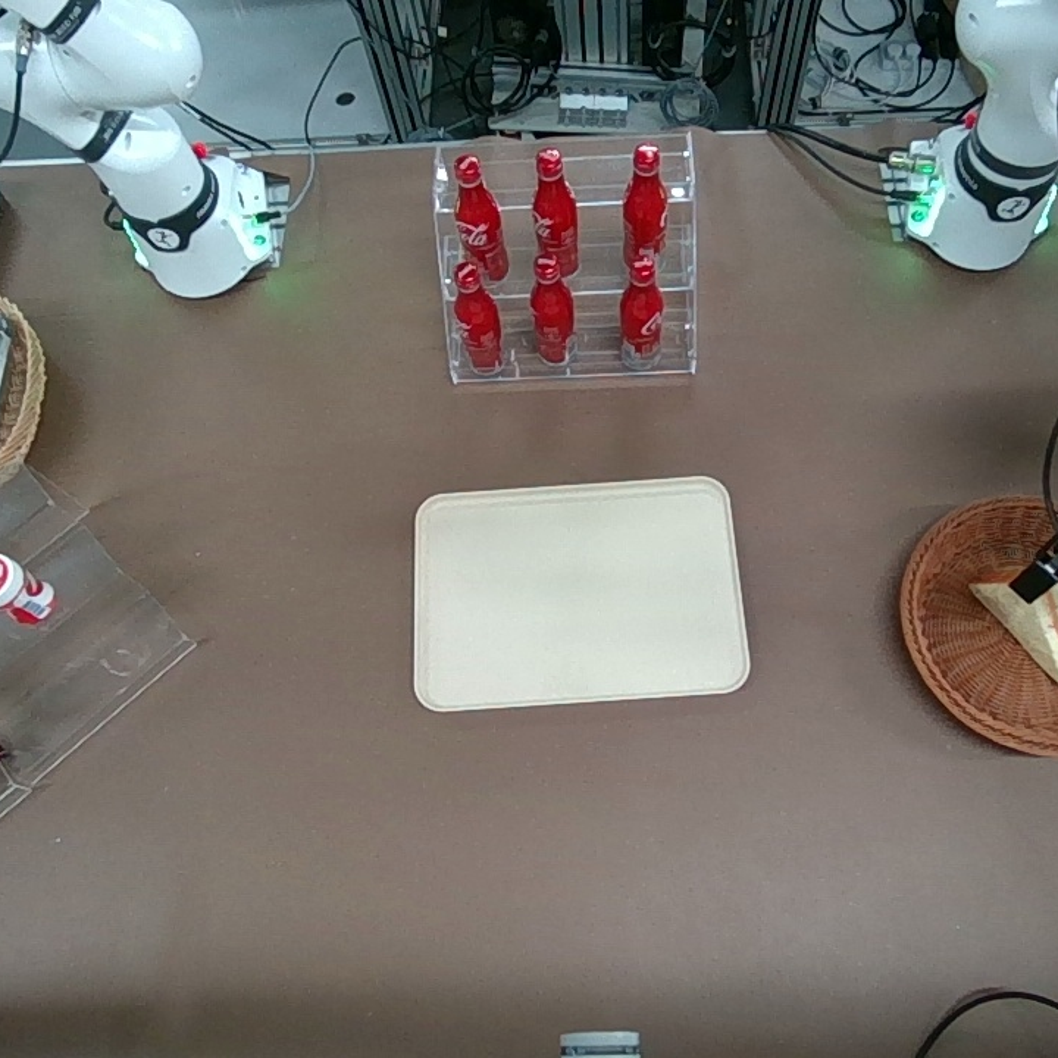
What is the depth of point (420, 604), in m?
1.12
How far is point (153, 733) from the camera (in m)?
1.08
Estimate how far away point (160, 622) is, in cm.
112.8
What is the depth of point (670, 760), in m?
1.04
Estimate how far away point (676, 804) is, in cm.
103.1
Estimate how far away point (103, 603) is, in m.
1.14
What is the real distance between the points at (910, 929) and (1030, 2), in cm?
92.4
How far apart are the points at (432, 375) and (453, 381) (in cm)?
3.0
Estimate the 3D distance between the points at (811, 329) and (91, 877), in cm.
105.6
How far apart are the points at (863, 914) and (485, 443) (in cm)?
68.5
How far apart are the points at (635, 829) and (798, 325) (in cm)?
66.5
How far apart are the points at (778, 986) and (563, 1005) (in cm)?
21.5
